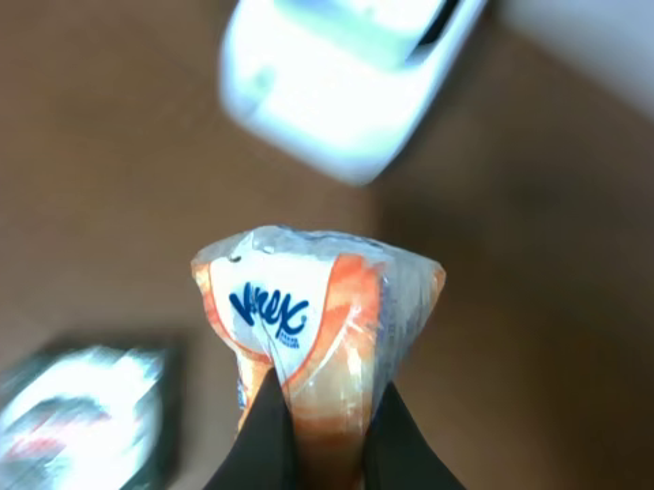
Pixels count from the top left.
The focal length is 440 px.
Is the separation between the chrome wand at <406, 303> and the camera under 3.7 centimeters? I don't see any chrome wand in this image.
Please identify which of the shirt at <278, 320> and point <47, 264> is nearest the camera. I can't find the shirt in this picture.
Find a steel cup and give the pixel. This image doesn't seem to have a steel cup in it.
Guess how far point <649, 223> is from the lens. Roughly 24.9 centimeters from the viewpoint.
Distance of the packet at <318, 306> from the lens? The camera is 7.5 centimeters from the packet at <318, 306>.
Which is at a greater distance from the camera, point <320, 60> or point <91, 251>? It would be point <91, 251>.
